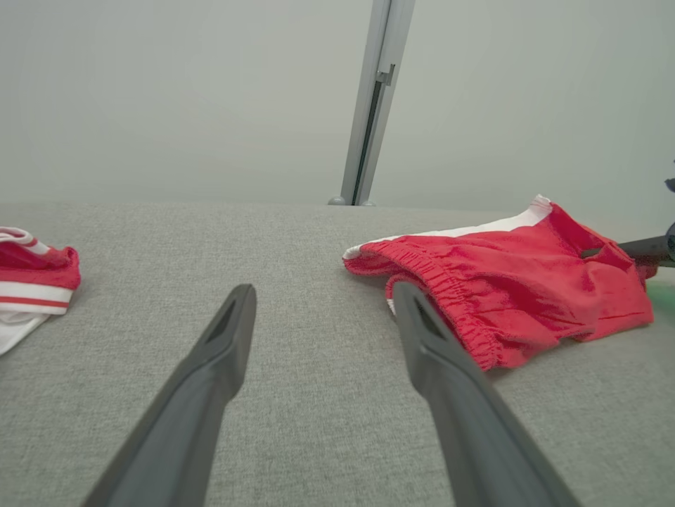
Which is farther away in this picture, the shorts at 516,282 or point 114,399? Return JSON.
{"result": "shorts at 516,282"}

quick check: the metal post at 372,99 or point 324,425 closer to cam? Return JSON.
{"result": "point 324,425"}

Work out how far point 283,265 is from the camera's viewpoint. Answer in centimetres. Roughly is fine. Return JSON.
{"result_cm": 29}

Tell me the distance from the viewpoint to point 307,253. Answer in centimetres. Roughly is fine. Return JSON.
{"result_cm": 31}

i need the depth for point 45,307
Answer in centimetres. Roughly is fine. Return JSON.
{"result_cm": 20}

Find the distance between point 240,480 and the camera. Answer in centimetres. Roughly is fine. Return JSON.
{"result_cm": 15}

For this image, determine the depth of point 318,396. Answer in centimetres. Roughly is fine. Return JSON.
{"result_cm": 19}

